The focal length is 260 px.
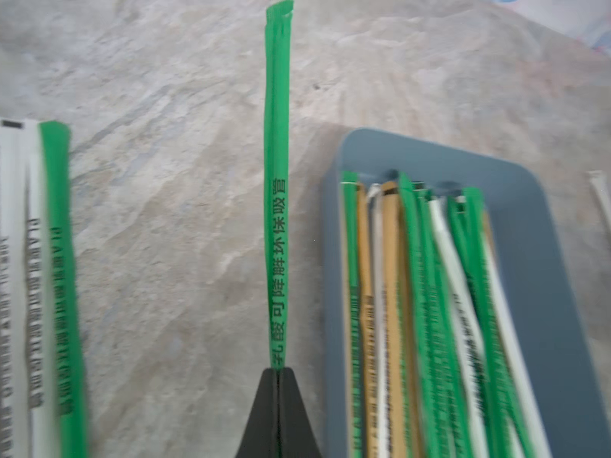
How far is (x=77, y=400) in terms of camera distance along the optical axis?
117mm

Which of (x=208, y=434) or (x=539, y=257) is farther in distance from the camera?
(x=539, y=257)

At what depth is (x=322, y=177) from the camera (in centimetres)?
20.8

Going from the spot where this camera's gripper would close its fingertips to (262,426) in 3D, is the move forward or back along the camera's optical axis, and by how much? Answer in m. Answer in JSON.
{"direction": "back", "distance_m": 0.029}

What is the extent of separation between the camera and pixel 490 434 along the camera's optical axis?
18.1cm

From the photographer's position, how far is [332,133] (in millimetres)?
227

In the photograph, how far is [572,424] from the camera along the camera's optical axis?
196 millimetres

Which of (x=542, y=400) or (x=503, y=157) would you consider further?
(x=503, y=157)

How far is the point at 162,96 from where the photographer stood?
0.592 ft

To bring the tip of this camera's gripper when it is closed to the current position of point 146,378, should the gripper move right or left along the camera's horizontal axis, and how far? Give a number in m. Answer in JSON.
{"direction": "left", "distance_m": 0.078}

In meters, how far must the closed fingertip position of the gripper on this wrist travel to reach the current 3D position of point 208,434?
0.082

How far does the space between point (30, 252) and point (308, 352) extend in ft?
0.561

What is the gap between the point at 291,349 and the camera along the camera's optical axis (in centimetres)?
16.5

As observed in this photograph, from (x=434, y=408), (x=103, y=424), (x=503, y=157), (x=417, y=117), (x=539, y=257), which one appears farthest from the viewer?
(x=503, y=157)

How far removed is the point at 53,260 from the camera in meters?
0.128

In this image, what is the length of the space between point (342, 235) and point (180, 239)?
10.2cm

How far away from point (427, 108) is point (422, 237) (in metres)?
0.149

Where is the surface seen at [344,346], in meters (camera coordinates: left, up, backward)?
(-0.020, -0.058, -0.136)

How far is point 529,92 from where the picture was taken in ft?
1.170

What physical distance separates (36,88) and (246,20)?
0.170 metres

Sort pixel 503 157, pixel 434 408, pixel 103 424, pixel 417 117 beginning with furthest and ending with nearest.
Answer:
pixel 503 157 > pixel 417 117 > pixel 434 408 > pixel 103 424

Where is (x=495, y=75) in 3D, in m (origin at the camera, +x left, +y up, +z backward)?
(-0.228, 0.175, -0.342)

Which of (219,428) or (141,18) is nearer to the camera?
(219,428)

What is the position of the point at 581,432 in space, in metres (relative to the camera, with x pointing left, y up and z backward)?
(-0.184, -0.128, -0.192)

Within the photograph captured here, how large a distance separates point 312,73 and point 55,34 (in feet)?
0.643

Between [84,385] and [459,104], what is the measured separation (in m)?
0.391

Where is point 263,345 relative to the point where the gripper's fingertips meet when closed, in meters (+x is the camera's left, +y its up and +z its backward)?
(0.017, -0.017, -0.065)
